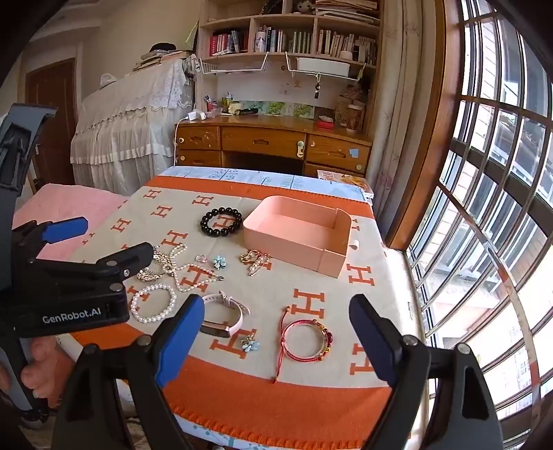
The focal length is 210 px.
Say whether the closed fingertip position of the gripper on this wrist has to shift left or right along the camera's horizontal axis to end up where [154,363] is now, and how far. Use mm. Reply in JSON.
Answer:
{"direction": "left", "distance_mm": 48}

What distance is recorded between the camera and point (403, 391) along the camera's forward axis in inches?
1.77

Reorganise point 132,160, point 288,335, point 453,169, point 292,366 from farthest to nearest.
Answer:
1. point 132,160
2. point 453,169
3. point 288,335
4. point 292,366

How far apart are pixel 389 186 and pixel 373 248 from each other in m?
0.783

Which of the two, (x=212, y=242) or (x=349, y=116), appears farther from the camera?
(x=349, y=116)

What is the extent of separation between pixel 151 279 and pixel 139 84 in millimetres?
1665

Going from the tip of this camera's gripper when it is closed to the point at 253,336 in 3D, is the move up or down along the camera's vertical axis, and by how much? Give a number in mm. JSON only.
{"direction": "down", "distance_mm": 88}

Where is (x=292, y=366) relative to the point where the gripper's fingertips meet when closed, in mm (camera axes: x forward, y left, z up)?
(90, -17, -116)

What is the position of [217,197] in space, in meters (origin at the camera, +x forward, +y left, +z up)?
(0.510, 0.149, 0.104)

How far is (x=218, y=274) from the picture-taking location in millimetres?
324

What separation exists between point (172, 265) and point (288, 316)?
20.7 centimetres

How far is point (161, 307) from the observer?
0.869 ft

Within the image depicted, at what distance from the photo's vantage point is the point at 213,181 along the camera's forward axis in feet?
1.905

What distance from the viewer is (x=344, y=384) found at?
20.0 cm

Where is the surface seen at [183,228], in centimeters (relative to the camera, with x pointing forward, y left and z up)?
(40.7, 19.5, 2.0)

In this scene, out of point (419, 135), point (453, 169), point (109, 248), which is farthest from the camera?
point (419, 135)

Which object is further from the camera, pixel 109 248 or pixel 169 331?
pixel 109 248

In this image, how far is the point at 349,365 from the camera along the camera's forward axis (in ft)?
0.720

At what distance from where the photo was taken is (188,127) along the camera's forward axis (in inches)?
43.26

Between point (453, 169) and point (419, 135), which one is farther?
point (419, 135)

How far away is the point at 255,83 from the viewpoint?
4.278 feet

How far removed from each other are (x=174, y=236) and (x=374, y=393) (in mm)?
426

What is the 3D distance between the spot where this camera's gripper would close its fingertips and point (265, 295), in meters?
0.178

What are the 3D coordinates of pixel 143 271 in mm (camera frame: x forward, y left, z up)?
(305, 227, -57)

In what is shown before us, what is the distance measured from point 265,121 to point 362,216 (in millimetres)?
940

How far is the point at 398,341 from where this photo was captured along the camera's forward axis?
0.069m

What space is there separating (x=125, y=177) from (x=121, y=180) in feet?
0.135
